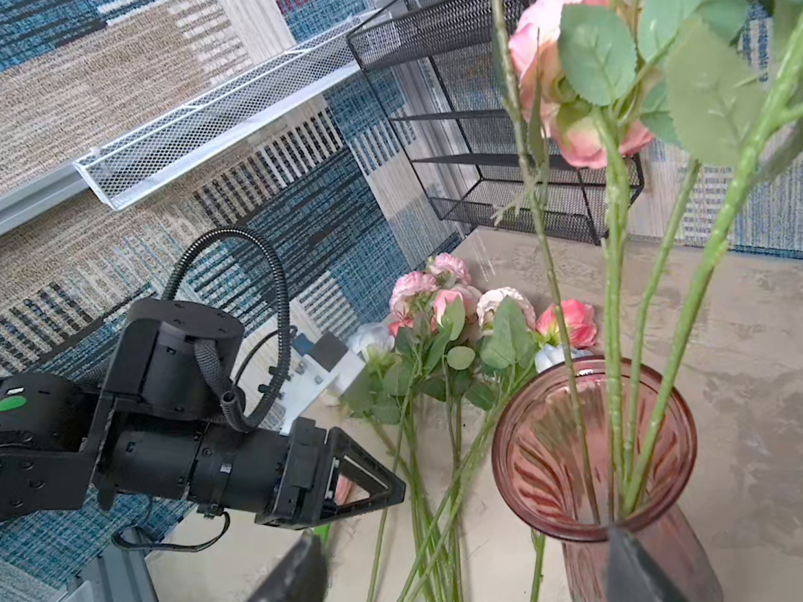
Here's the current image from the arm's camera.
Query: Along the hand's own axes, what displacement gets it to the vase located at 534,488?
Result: right: 3.8cm, down: 10.4cm, forward: 11.5cm
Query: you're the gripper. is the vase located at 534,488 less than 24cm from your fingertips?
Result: yes
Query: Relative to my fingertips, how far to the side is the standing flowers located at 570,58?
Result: right: 4.6cm
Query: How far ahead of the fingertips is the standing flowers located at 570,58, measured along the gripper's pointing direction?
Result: 15.2cm
